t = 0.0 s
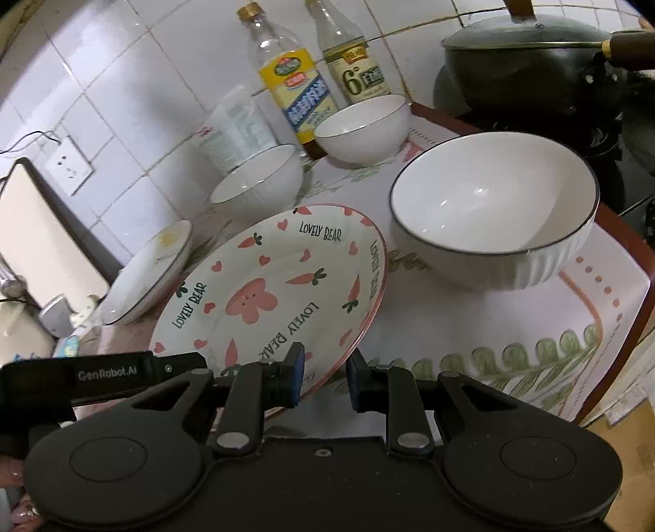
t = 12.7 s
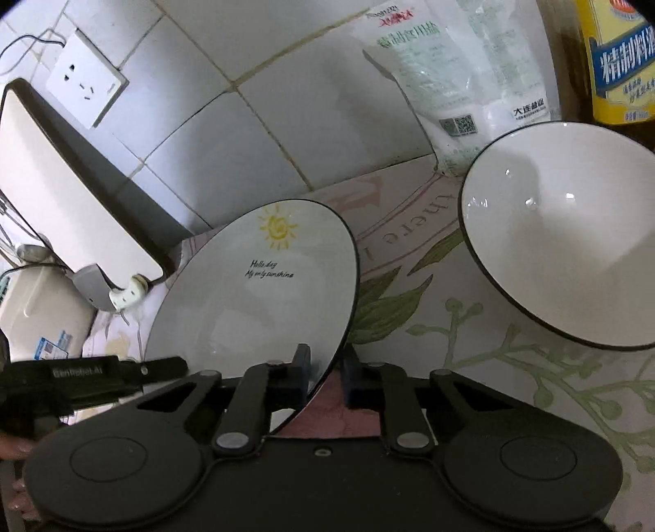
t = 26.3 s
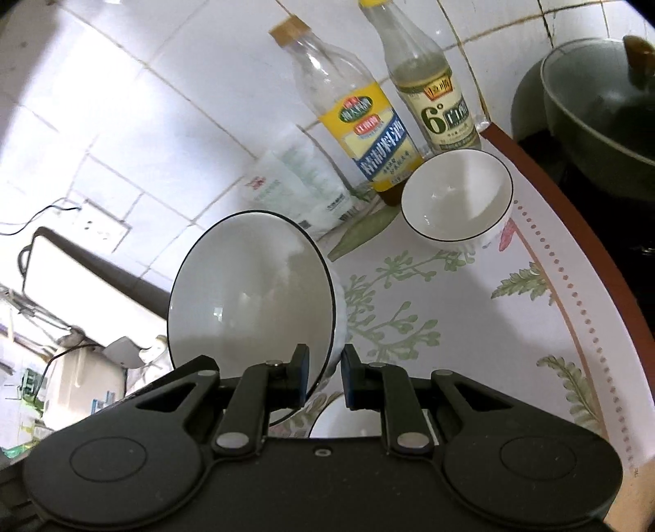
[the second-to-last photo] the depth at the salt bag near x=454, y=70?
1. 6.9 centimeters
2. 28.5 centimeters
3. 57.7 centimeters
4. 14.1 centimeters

4

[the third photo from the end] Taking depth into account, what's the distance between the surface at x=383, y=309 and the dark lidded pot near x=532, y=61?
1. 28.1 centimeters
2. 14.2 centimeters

1

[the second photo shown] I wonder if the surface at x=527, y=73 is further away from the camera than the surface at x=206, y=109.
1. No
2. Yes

1

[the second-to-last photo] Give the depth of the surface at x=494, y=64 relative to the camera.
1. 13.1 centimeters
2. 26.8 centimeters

1

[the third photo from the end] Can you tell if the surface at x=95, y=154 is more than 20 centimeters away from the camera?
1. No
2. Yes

2

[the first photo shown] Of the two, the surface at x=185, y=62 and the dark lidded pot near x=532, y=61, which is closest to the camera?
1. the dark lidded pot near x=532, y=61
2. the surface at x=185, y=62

1

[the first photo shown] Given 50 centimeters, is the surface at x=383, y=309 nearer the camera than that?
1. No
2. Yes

2

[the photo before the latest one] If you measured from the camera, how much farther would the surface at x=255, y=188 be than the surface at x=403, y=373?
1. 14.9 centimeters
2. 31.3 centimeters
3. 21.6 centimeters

3

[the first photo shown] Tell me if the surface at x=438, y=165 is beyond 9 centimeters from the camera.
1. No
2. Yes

2

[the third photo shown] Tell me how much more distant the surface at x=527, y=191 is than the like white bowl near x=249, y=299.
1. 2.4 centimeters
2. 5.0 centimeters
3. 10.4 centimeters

3

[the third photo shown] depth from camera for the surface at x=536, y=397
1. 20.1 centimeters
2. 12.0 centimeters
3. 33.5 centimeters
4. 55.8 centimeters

1

